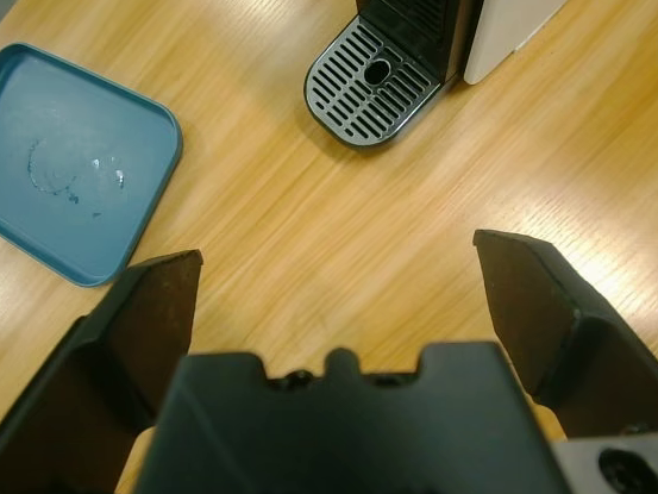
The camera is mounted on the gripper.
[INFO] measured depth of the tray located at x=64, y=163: 335 mm
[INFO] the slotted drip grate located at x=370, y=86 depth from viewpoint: 262 mm
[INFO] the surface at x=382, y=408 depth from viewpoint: 47 mm
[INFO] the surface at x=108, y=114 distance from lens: 331 mm
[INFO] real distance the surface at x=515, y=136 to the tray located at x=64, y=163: 384 mm
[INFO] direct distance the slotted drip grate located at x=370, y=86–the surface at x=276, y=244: 136 mm
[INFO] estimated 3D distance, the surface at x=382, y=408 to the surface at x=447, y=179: 246 mm
